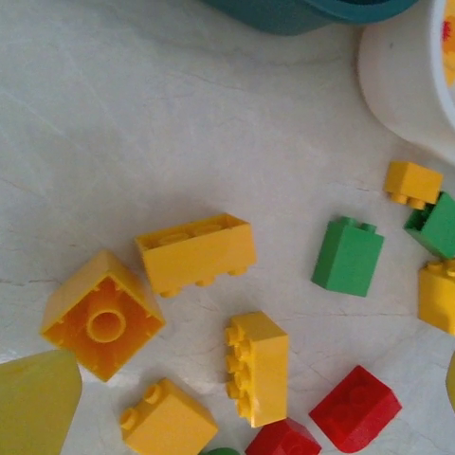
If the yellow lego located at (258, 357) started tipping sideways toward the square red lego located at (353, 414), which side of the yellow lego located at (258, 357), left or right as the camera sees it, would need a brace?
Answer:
right
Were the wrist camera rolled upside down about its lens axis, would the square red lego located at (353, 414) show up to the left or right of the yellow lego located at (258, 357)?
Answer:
left
